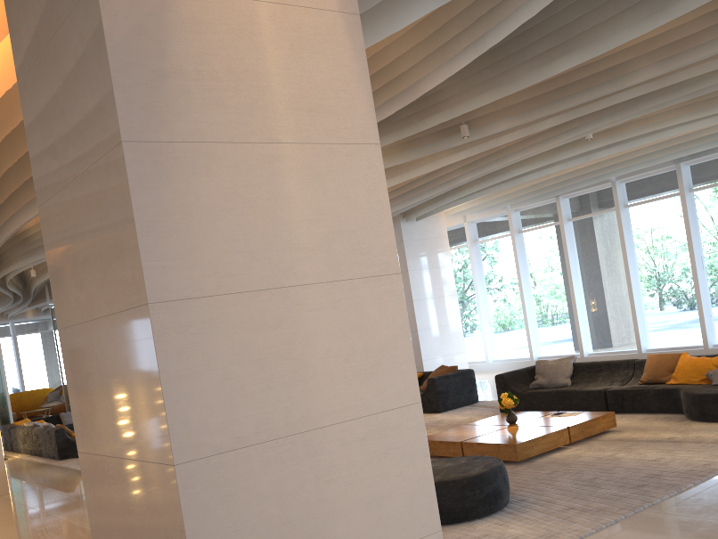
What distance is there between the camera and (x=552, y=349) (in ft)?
54.8

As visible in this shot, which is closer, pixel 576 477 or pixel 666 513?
pixel 666 513

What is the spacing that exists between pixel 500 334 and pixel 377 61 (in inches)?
472

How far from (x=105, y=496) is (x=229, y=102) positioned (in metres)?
1.92

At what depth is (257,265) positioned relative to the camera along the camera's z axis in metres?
3.35

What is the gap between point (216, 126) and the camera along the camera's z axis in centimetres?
333

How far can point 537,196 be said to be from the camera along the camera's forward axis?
641 inches

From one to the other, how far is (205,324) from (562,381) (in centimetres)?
843

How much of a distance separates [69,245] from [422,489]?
200cm

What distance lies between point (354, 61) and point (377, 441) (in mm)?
1779

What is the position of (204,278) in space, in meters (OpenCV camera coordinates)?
(-0.62, 0.04, 3.20)

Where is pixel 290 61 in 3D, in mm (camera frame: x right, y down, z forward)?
(-300, -918, 3594)

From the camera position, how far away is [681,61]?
7.13m

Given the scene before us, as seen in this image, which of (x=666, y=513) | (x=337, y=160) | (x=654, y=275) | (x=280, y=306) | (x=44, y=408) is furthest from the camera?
(x=44, y=408)

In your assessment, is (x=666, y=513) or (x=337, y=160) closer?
(x=337, y=160)

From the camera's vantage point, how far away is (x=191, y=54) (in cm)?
332

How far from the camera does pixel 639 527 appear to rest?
5.14 metres

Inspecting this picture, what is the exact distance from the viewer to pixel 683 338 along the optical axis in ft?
46.5

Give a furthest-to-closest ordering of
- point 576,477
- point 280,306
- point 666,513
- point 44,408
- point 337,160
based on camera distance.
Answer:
point 44,408, point 576,477, point 666,513, point 337,160, point 280,306

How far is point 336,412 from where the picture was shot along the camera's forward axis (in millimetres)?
3463

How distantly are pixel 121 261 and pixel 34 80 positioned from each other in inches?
48.8

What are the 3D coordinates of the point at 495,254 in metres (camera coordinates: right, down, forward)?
(3.11, -0.34, 17.85)

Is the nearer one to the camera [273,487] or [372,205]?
[273,487]
